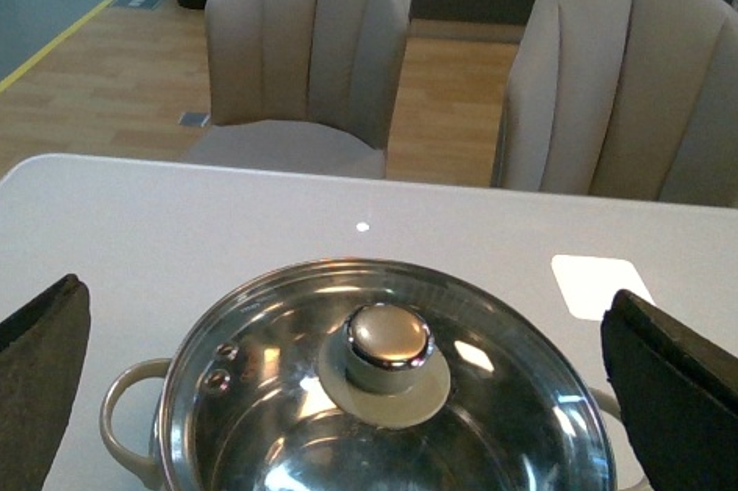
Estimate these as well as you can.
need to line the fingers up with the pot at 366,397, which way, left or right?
right
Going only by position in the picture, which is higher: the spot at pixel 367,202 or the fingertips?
the spot at pixel 367,202
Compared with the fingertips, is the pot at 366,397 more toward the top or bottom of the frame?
bottom
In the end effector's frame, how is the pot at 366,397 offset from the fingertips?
right by 3.1 cm, down by 17.9 cm and forward by 13.2 cm
